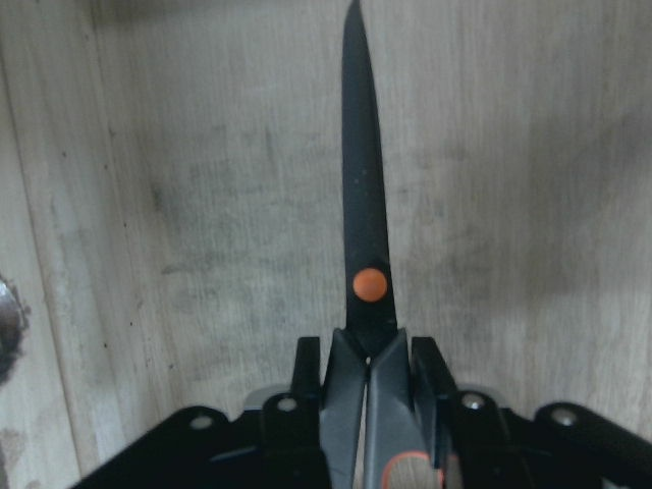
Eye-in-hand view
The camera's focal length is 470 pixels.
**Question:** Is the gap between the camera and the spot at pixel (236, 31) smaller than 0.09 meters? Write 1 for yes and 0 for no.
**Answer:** 0

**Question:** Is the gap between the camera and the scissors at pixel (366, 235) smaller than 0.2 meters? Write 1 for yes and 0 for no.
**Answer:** 1

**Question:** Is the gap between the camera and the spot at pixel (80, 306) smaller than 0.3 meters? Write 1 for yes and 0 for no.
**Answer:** 1

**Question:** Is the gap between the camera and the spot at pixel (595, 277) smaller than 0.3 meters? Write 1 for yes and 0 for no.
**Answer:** 1

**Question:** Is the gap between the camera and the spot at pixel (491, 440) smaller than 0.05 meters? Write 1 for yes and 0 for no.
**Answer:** 0

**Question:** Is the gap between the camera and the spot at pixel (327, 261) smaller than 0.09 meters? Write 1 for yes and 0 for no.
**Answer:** 0

